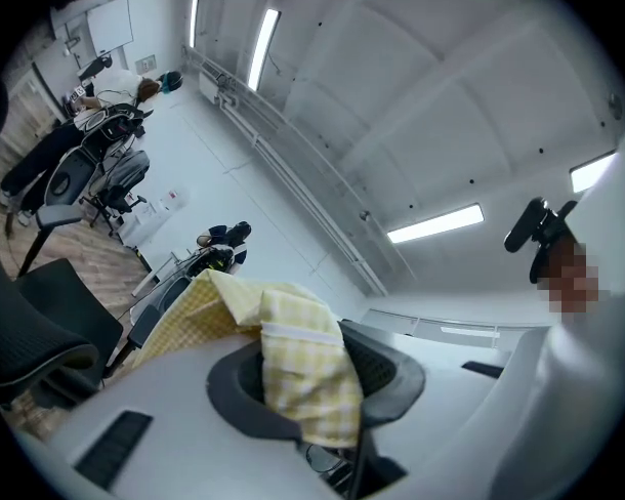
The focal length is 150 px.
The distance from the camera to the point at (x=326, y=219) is 252 centimetres.
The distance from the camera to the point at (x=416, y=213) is 238 centimetres.
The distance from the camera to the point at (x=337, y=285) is 300 centimetres.
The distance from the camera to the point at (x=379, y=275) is 307 centimetres.
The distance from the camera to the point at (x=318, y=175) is 286 centimetres.
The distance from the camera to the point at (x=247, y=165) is 260 centimetres.
